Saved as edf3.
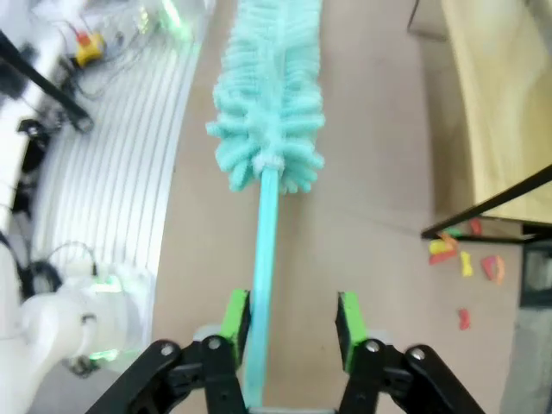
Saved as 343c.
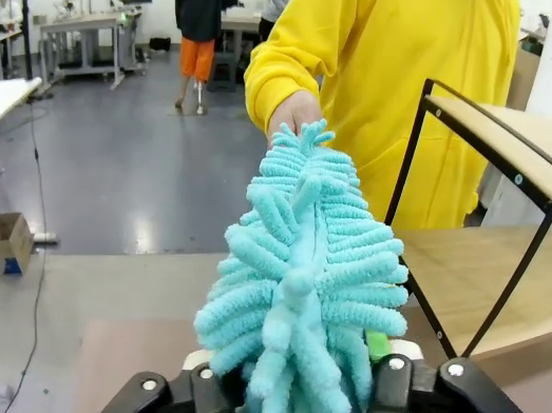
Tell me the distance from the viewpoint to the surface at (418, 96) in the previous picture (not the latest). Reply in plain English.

The camera is separated from the surface at (418, 96) in the previous picture (not the latest) by 44cm.

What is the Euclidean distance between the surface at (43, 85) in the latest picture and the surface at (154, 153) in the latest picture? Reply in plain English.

A string stretched from the surface at (43, 85) in the latest picture to the surface at (154, 153) in the latest picture would measure 230cm.

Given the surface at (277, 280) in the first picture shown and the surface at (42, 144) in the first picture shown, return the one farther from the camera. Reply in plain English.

In terms of distance to the camera, between the surface at (277, 280) in the first picture shown and the surface at (42, 144) in the first picture shown the larger belongs to the surface at (42, 144) in the first picture shown.

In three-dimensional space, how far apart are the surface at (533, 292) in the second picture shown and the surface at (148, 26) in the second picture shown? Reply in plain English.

Measured in 3D, the distance from the surface at (533, 292) in the second picture shown to the surface at (148, 26) in the second picture shown is 587cm.

